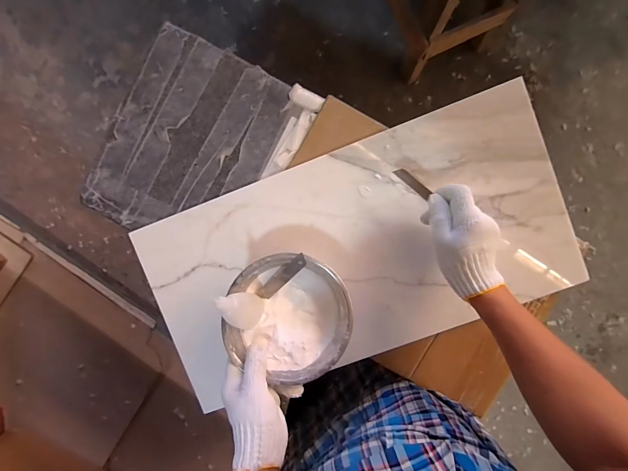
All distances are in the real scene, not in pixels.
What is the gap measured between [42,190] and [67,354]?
0.629m

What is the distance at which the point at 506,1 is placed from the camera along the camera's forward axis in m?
0.903

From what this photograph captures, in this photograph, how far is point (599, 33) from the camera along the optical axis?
114.1 centimetres

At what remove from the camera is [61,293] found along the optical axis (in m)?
1.017

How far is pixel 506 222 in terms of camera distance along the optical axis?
460 mm

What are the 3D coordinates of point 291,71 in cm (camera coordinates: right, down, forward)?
(-7.6, -56.1, 109.4)

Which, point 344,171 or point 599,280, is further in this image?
point 599,280

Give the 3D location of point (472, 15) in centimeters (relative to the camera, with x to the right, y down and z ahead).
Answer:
(53.2, -74.1, 107.2)

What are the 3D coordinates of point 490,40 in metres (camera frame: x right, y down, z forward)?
(0.610, -0.677, 1.105)

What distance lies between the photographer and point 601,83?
1155 mm

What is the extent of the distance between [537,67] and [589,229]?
60.9 centimetres

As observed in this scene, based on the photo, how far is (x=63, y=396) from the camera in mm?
1054

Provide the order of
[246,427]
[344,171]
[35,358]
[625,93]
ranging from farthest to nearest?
[625,93], [35,358], [344,171], [246,427]

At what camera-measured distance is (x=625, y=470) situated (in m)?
0.273

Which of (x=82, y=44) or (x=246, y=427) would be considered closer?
(x=246, y=427)

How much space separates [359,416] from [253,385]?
0.729 feet

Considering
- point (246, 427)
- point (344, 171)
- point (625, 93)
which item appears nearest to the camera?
point (246, 427)

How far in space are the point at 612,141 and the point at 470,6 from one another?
0.719m

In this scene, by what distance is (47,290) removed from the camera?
3.323ft

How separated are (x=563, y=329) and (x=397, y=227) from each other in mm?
1120

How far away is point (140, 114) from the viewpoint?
1.599 feet

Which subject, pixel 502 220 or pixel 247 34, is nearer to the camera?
pixel 502 220

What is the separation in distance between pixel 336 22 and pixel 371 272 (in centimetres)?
109.8
